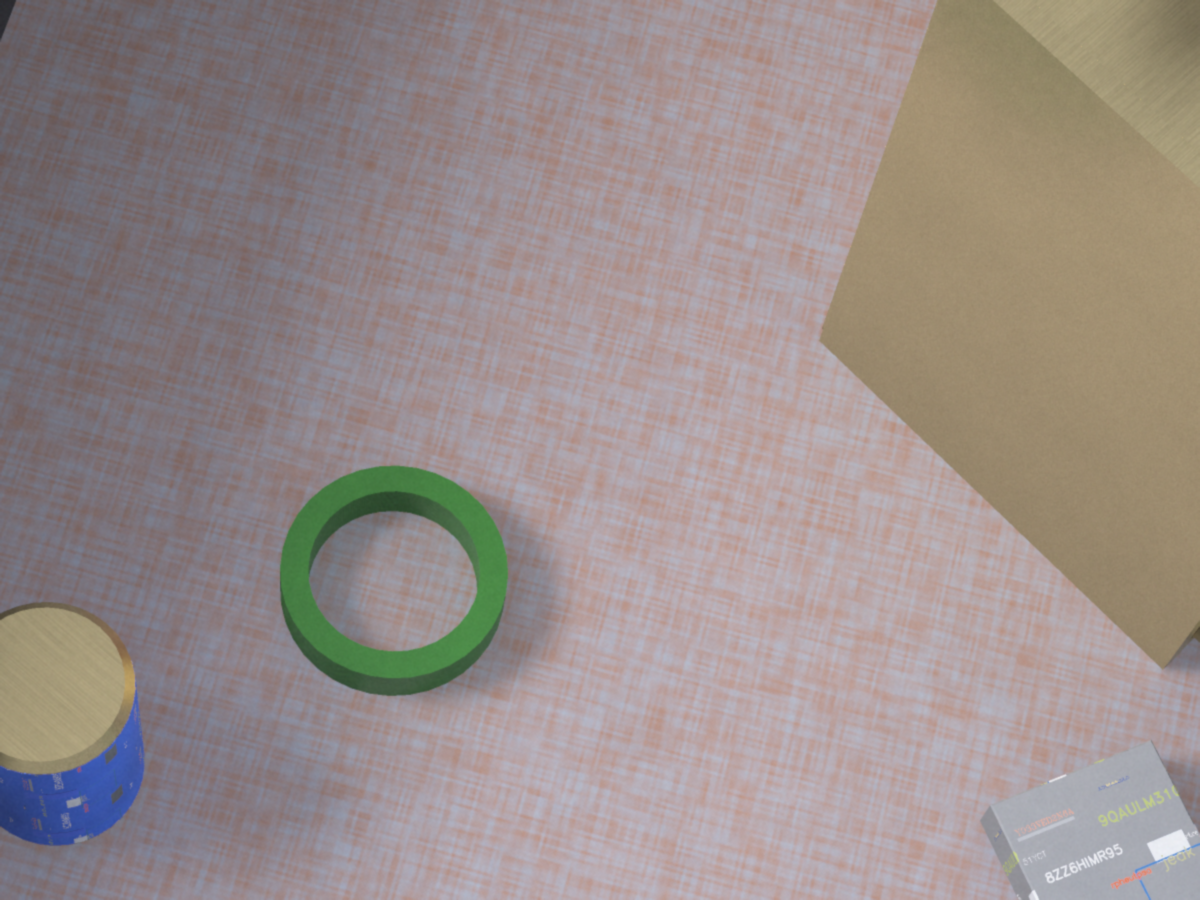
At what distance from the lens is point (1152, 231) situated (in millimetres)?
1267

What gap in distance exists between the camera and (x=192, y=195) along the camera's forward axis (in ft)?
5.117

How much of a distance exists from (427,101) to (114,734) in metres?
0.393

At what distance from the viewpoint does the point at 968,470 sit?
5.011 ft

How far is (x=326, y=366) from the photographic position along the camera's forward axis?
5.023 ft

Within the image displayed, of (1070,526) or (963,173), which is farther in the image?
(1070,526)

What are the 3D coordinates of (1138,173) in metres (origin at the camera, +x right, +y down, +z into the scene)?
(0.203, -0.104, 1.247)

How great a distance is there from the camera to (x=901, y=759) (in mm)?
1480

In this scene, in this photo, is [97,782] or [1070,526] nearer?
[97,782]

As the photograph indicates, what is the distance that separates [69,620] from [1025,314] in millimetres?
416

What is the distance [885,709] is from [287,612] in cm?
27.1

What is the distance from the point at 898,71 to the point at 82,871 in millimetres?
555

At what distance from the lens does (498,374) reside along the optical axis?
153.7 centimetres

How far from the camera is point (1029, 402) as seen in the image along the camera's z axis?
143.7cm

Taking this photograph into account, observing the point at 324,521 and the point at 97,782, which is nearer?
the point at 97,782

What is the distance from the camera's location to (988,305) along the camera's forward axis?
1.407m

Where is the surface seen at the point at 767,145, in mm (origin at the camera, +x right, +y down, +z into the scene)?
(81, -147, 1598)

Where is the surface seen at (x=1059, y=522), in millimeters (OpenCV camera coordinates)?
(207, 33, 1491)

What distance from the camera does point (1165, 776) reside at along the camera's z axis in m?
1.462

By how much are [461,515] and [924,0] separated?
0.370m

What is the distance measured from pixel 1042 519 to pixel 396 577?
0.963ft
